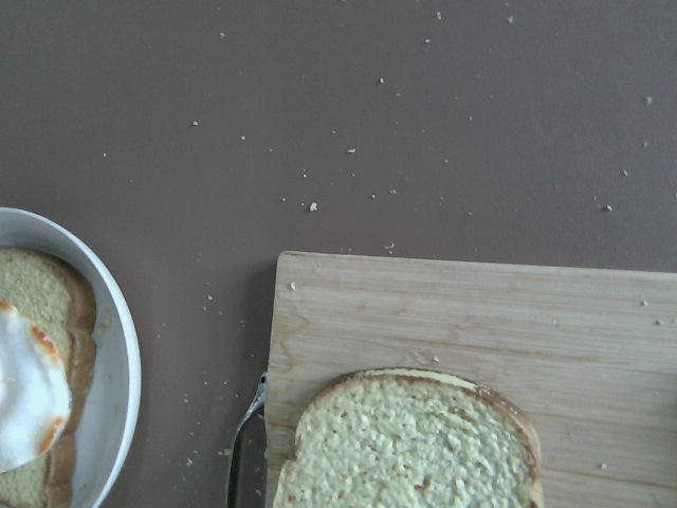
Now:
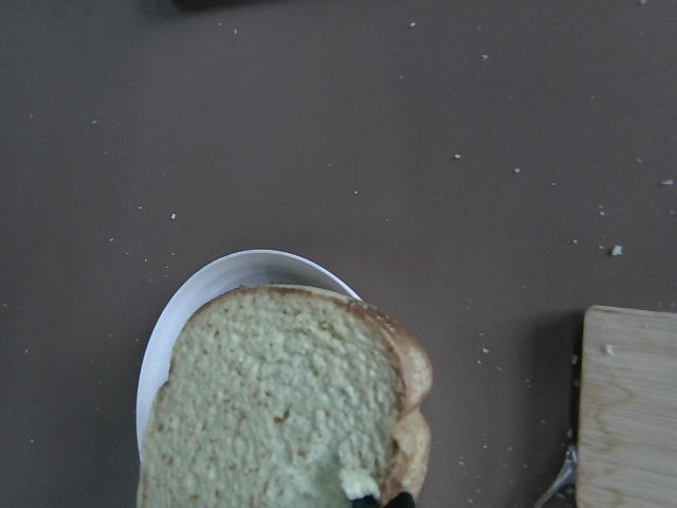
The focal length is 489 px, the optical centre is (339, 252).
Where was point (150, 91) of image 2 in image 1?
out of view
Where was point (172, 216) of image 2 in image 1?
out of view
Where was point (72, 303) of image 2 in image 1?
out of view
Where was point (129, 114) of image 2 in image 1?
out of view
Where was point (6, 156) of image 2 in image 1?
out of view
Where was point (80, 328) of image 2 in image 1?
out of view
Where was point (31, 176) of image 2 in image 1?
out of view
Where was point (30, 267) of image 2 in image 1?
out of view
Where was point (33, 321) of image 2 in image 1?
out of view
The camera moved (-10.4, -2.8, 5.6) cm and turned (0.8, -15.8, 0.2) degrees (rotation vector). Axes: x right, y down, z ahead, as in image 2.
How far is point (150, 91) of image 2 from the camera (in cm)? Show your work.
In image 1: out of view, so can't triangulate
Depth by eye: about 40.5 cm
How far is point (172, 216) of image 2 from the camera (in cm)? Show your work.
In image 1: out of view, so can't triangulate
Depth by eye: about 37.4 cm
